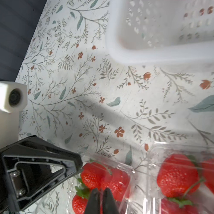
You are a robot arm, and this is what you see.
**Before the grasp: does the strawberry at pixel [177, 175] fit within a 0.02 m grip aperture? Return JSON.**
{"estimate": false}

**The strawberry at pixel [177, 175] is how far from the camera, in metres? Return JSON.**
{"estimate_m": 0.146}

